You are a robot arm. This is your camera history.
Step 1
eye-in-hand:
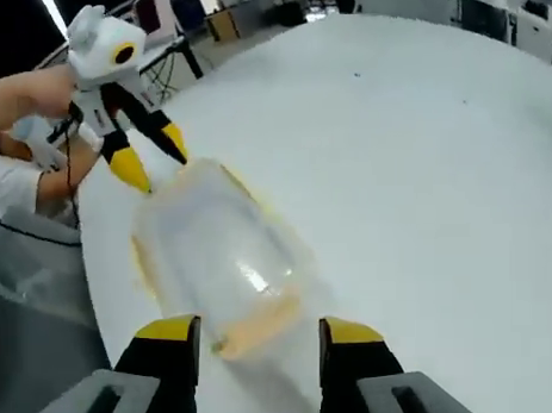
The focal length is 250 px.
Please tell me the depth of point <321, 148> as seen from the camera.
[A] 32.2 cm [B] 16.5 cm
A
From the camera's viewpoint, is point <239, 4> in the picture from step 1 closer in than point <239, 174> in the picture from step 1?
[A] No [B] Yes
A
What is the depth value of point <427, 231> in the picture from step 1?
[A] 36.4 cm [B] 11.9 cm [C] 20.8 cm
C
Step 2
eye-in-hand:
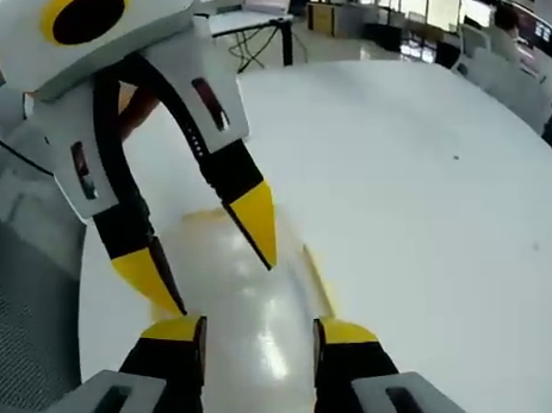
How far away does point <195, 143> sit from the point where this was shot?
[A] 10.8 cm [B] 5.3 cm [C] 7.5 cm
A
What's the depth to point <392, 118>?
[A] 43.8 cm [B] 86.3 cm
A
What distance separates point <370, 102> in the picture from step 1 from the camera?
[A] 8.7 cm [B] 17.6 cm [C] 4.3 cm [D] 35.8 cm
D
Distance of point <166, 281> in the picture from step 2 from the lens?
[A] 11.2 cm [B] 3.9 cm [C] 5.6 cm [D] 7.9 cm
A
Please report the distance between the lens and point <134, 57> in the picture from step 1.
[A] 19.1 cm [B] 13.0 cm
A
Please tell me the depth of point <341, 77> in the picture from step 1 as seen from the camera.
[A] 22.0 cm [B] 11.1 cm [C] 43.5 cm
C
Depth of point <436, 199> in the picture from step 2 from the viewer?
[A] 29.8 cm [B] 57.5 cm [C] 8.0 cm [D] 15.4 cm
A
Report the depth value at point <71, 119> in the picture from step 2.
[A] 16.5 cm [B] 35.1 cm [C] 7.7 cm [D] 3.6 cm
C
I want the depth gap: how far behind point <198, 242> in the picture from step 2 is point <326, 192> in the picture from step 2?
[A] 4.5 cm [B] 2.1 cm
A
